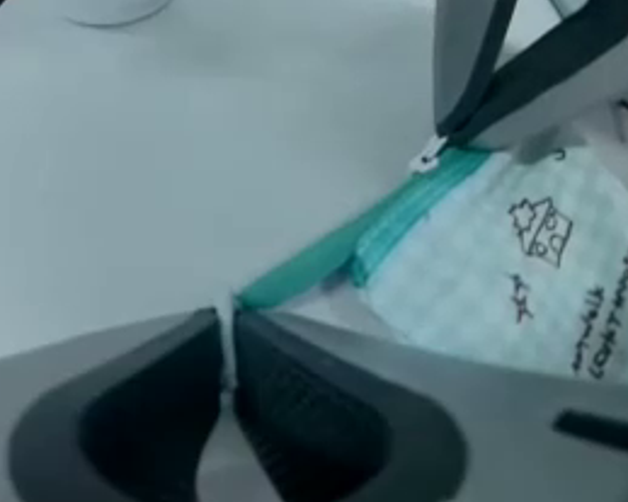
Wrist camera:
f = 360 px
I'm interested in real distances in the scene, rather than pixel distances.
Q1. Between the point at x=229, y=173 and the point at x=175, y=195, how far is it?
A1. Approximately 2.2 cm.

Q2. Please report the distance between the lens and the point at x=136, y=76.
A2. Approximately 14.0 cm.

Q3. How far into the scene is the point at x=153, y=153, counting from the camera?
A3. Its depth is about 13.0 cm.

